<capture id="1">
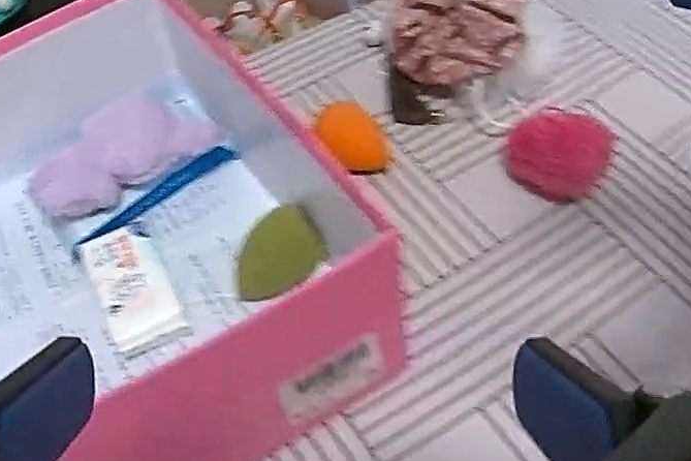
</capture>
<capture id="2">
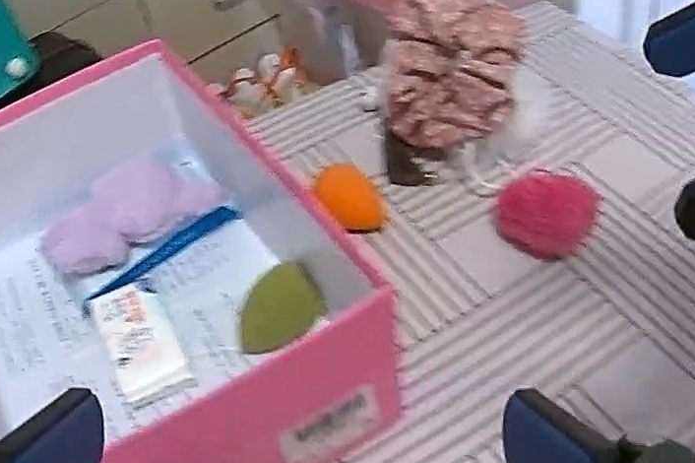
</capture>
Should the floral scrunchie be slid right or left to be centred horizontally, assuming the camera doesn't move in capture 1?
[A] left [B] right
[A] left
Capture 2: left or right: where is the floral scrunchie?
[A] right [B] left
[A] right
